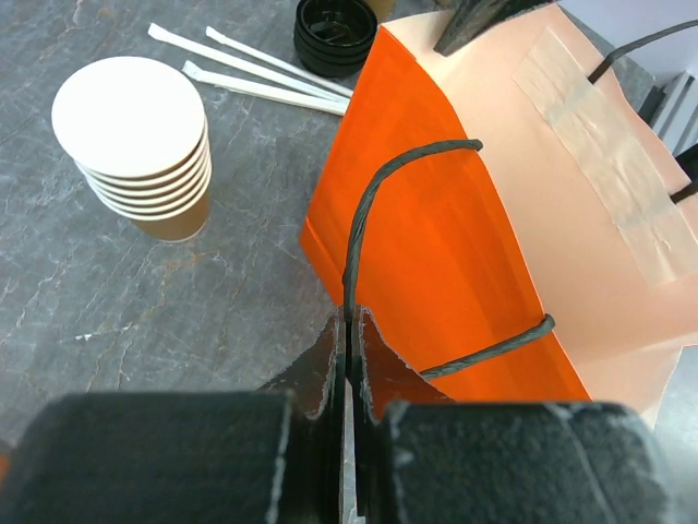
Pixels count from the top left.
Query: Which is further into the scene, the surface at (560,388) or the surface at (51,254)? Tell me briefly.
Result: It would be the surface at (51,254).
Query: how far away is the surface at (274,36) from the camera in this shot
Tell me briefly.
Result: Around 50.4 cm.
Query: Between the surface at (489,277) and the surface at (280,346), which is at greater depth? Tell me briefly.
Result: Looks like the surface at (280,346).
